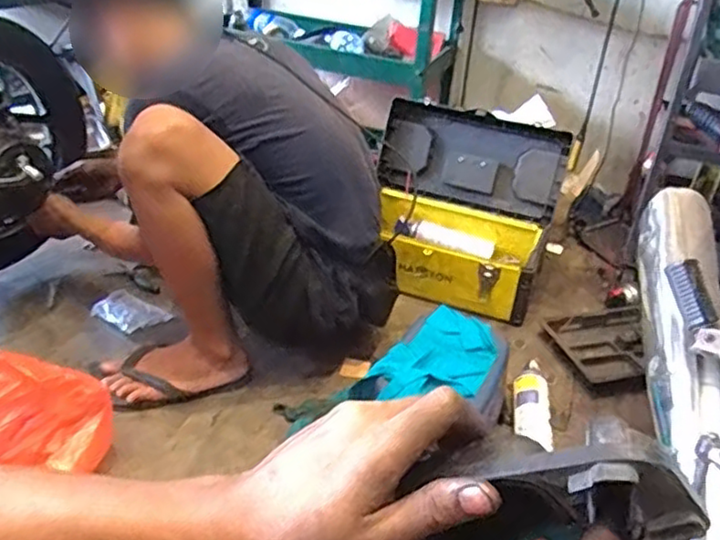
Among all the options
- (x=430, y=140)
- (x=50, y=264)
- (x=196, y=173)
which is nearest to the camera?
(x=196, y=173)

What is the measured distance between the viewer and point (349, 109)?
2.19m

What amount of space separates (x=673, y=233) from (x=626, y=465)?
880mm

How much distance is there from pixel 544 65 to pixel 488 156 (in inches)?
18.50

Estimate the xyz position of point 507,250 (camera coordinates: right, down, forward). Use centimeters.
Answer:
(37.6, -5.0, 165.1)

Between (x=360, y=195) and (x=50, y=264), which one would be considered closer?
(x=360, y=195)

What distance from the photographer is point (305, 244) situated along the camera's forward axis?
1.10 meters

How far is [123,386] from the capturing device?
3.887 feet

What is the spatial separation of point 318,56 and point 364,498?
1.69m

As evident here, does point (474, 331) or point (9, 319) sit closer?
point (474, 331)

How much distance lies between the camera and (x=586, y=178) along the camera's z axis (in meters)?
1.86

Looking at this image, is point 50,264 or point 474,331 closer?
point 474,331

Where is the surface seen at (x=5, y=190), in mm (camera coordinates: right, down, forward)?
(-592, -134, 1146)

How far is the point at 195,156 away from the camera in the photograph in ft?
3.14

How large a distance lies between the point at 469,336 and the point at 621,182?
3.667ft

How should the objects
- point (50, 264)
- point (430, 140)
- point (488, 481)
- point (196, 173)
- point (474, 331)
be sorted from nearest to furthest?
point (488, 481) → point (196, 173) → point (474, 331) → point (50, 264) → point (430, 140)

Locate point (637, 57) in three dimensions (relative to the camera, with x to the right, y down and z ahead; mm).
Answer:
(833, -638, 1925)

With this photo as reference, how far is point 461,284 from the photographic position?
4.807ft

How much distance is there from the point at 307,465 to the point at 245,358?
2.977 ft

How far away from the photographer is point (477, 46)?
2.00 meters

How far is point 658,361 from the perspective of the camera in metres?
0.84

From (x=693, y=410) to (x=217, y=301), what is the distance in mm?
742

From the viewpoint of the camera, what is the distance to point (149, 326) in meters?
1.36
